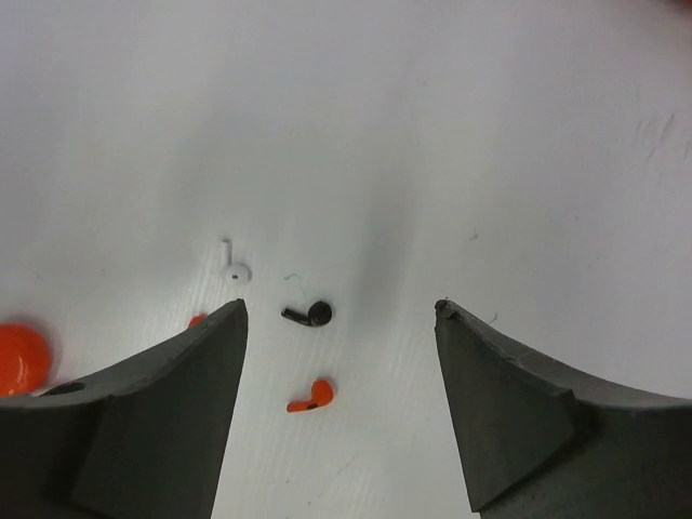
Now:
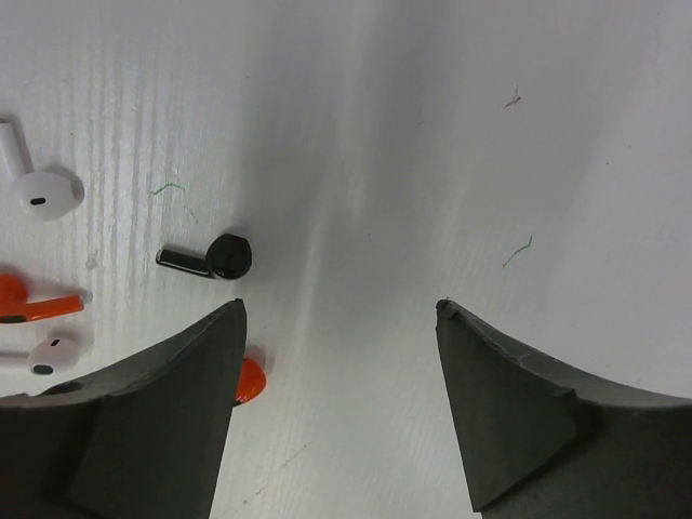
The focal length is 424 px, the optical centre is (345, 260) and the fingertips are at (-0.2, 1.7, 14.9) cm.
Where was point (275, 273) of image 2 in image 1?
[343, 325]
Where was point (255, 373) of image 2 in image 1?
[326, 391]
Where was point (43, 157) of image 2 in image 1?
[237, 259]
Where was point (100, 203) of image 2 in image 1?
[258, 282]
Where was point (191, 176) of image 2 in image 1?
[305, 271]
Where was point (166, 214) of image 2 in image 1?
[290, 290]
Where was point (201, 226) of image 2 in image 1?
[307, 297]
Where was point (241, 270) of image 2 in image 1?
[324, 322]
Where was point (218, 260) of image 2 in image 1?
[313, 315]
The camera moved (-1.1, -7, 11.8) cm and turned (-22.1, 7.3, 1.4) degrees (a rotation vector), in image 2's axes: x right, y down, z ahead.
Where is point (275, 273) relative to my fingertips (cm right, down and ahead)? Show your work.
In image 1: (343, 325)
Lens distortion: small
With the camera's turn undone = (343, 325) rotated by (22.1, -7.3, -1.4) degrees = (287, 159)
Disparity in y = 159 - 273 = -114 px
Pixels from centre = 159 - 260 = -101 px
Depth = (focal length * move down - pixels from centre * move ahead) / disparity = (424 * (-7) - (-101) * 11.8) / (-114) = (-2968 - (-1191.8)) / (-114) = -1776.2 / (-114) = 15.6 cm
Right of the camera = (x - centre x) * depth / focal length = (275 - 345) * 15.6 / 424 = -2.6 cm
Down from the camera = (y - centre y) * depth / focal length = (273 - 260) * 15.6 / 424 = 0.5 cm
Offset = (right, down, depth) - fingertips = (-2.6, 0.5, 15.6) - (-0.2, 1.7, 14.9) = (-2.4, -1.2, 0.7) cm
Would closing now pinch that exact spot? maybe
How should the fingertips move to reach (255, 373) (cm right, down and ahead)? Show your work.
In image 1: (326, 391)
Lens distortion: small
With the camera's turn undone = (326, 391) rotated by (22.1, -7.3, -1.4) degrees = (274, 225)
Disparity in y = 225 - 373 = -148 px
Pixels from centre = 225 - 260 = -35 px
Depth = (focal length * move down - pixels from centre * move ahead) / disparity = (424 * (-7) - (-35) * 11.8) / (-148) = (-2968 - (-413)) / (-148) = -2555 / (-148) = 17.3 cm
Right of the camera = (x - centre x) * depth / focal length = (255 - 345) * 17.3 / 424 = -3.7 cm
Down from the camera = (y - centre y) * depth / focal length = (373 - 260) * 17.3 / 424 = 4.6 cm
Offset = (right, down, depth) - fingertips = (-3.7, 4.6, 17.3) - (-0.2, 1.7, 14.9) = (-3.5, 2.9, 2.4) cm
Would closing now pinch that exact spot? no
